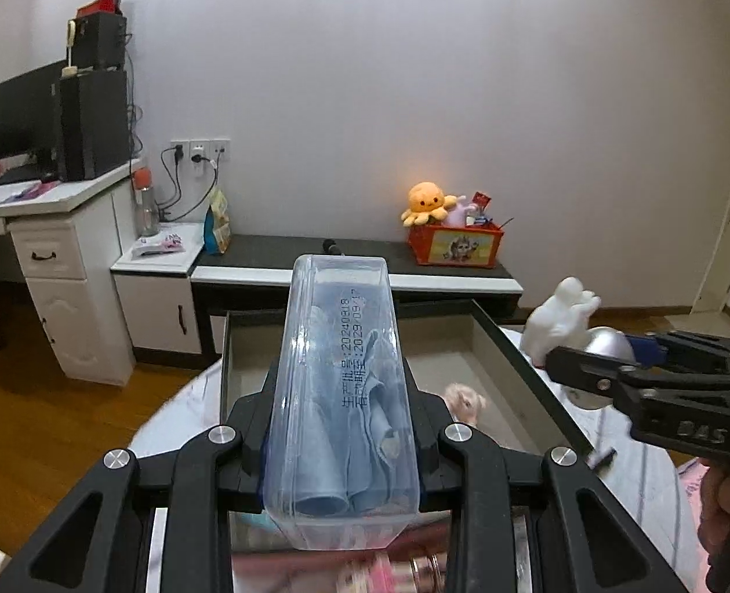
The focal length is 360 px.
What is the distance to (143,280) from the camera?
1.016 meters

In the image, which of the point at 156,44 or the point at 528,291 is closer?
the point at 156,44

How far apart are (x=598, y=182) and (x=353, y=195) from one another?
1.240m

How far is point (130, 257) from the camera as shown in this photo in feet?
3.408

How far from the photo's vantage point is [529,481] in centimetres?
6.8

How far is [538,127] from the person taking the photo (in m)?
1.289

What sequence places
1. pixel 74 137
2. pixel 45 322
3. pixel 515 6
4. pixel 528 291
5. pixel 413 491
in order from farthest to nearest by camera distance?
pixel 528 291 → pixel 515 6 → pixel 45 322 → pixel 74 137 → pixel 413 491

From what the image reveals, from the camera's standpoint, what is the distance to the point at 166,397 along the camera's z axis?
3.607 feet

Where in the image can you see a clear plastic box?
[340, 385]

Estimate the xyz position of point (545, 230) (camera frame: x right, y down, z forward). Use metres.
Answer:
(0.873, -0.303, 1.547)

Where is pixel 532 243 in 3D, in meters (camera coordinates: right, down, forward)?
(0.810, -0.244, 1.576)

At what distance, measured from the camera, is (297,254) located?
4.180 ft

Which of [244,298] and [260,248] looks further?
[260,248]

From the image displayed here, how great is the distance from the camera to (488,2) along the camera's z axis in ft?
3.249

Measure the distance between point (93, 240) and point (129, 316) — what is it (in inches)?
13.21

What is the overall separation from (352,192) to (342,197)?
0.047 meters

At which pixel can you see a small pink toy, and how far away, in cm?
[466, 400], 29.6 cm

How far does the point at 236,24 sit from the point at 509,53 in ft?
3.490

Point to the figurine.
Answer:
(562, 318)

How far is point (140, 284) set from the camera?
3.354 ft
